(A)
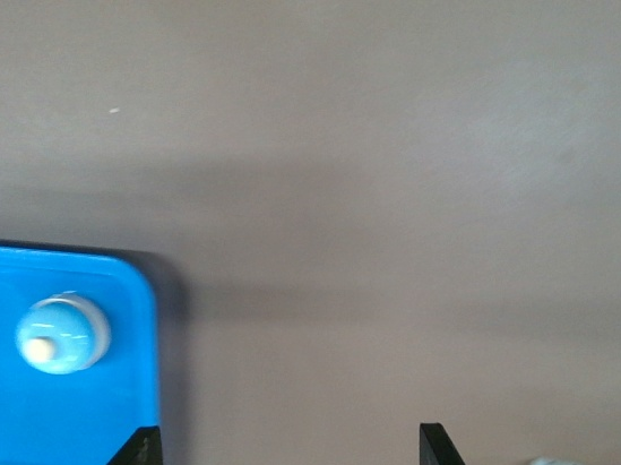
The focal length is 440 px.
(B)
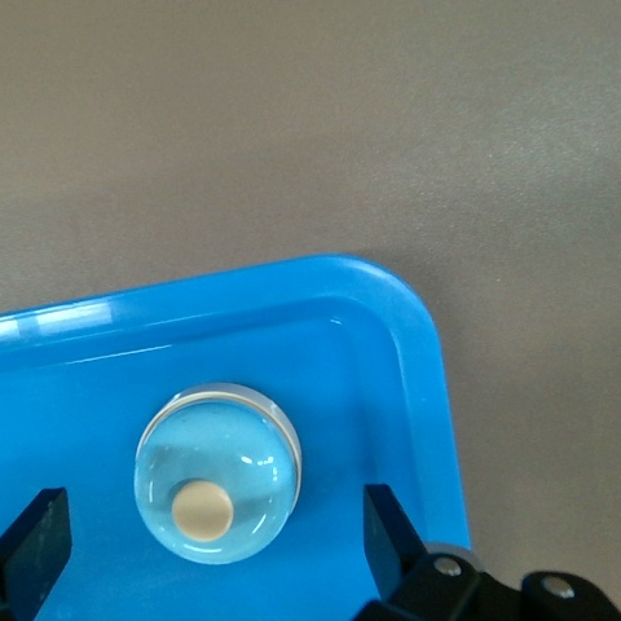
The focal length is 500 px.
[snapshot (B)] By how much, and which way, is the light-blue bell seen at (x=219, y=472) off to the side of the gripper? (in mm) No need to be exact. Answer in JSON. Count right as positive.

{"right_mm": 1}

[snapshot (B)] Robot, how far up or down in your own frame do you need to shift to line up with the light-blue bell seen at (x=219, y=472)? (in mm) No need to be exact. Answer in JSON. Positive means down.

{"down_mm": -7}

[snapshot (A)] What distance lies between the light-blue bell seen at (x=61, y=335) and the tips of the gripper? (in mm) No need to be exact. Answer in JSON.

{"estimate_mm": 251}

